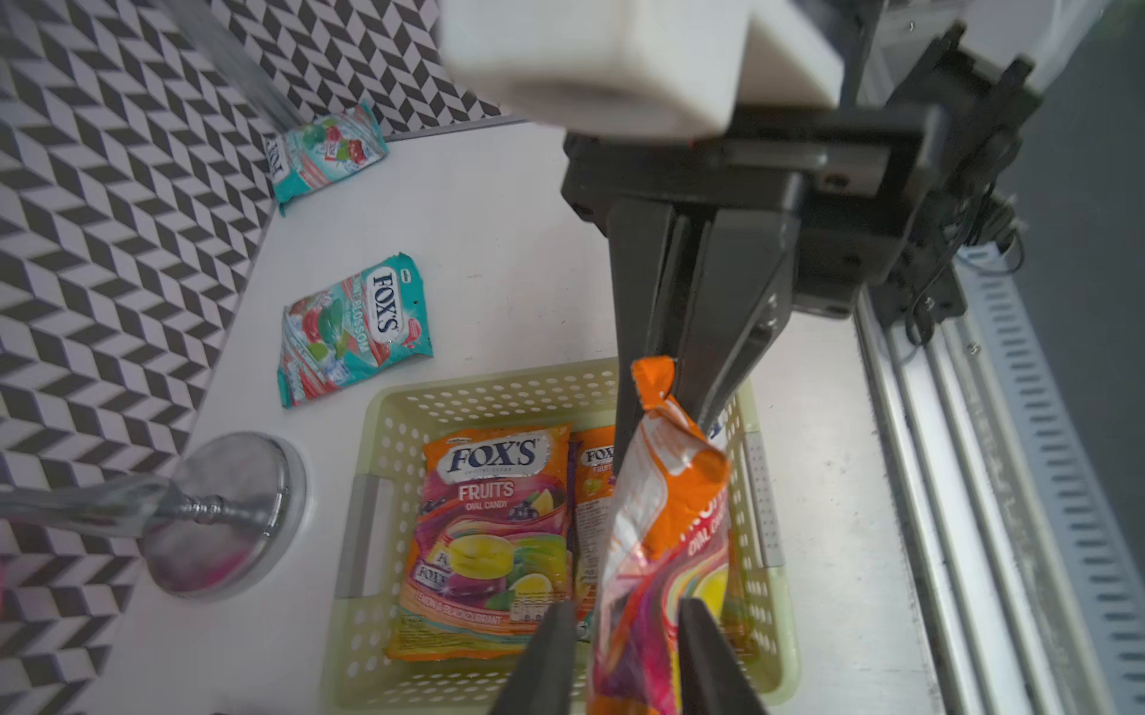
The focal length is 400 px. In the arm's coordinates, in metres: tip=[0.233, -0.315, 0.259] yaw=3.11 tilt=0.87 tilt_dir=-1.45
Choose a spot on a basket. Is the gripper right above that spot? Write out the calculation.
Basket: at (489, 532)
Where the gripper would land: (605, 607)
Error right in the image ≈ -0.126 m
Error up in the image ≈ 0.027 m
Image right, in the arm's axes = (cos(yaw), sin(yaw)) = (cos(3.11), sin(3.11)) = (-1.000, 0.032)
Image up, in the arm's axes = (-sin(yaw), cos(yaw)) = (-0.032, -1.000)
Move = error right * image right + error up * image up = -0.126 * (-1.000, 0.032) + 0.027 * (-0.032, -1.000) = (0.125, -0.031) m
Target = tip + move = (0.233, -0.315) + (0.125, -0.031) = (0.358, -0.346) m
Distance to move = sqrt(0.125^2 + (-0.031)^2) = 0.129 m
Lined up (within 0.02 m)? 0.129 >= 0.02, so no
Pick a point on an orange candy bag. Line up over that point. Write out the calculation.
Orange candy bag: at (656, 514)
Where the gripper would land: (605, 607)
Error right in the image ≈ 0.013 m
Error up in the image ≈ 0.019 m
Image right, in the arm's axes = (cos(yaw), sin(yaw)) = (cos(3.11), sin(3.11)) = (-1.000, 0.032)
Image up, in the arm's axes = (-sin(yaw), cos(yaw)) = (-0.032, -1.000)
Move = error right * image right + error up * image up = 0.013 * (-1.000, 0.032) + 0.019 * (-0.032, -1.000) = (-0.014, -0.019) m
Target = tip + move = (0.233, -0.315) + (-0.014, -0.019) = (0.219, -0.334) m
Distance to move = sqrt((-0.014)^2 + (-0.019)^2) = 0.024 m
Already lined up (within 0.02 m)? 0.024 >= 0.02, so no
